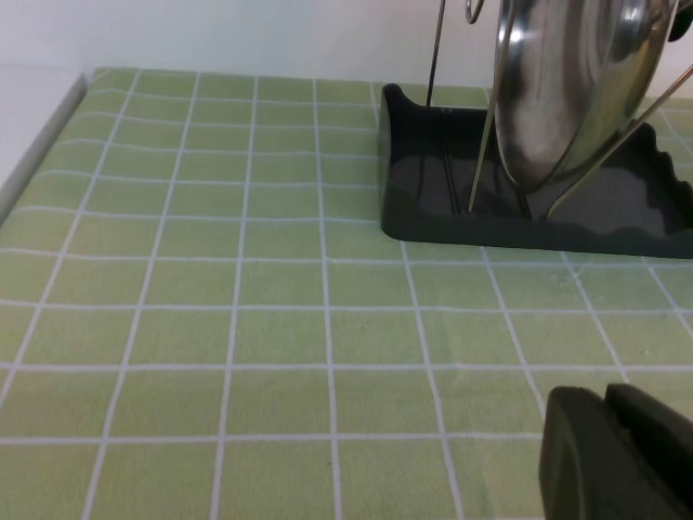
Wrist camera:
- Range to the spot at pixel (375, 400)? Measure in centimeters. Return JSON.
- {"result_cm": 32.0}
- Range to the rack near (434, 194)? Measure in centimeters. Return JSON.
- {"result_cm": 47.2}
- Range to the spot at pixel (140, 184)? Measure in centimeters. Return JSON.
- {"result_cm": 45.6}
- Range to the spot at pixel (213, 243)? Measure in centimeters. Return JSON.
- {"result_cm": 41.0}
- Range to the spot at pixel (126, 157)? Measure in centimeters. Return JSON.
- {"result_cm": 48.3}
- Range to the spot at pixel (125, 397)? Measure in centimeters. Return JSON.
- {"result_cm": 31.4}
